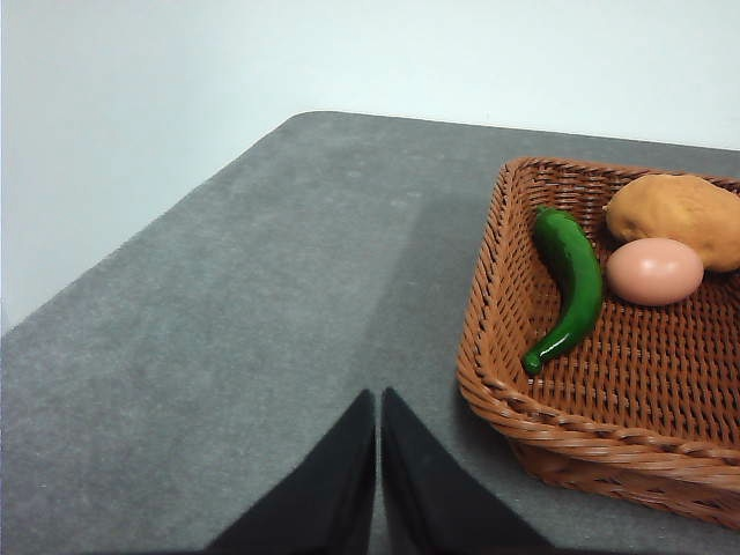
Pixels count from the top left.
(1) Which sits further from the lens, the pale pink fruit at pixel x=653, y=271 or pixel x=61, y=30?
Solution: Pixel x=61, y=30 is farther.
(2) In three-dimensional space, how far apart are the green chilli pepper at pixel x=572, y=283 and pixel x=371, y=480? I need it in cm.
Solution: Roughly 25.4 centimeters in a straight line.
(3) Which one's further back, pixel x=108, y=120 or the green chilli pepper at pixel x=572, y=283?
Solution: Looks like pixel x=108, y=120.
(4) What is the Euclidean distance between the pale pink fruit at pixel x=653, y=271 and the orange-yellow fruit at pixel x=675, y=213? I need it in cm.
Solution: It's about 5.5 centimeters.
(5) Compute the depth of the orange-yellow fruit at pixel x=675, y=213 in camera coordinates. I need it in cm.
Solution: The depth is 35.1 centimeters.
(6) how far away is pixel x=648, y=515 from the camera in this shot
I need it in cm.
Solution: Depth: 22.7 centimeters.
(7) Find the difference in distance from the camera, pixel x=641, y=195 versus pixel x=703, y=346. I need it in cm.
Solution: Roughly 5.2 centimeters.
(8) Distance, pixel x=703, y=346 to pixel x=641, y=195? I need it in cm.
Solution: It comes to 11.1 centimeters.
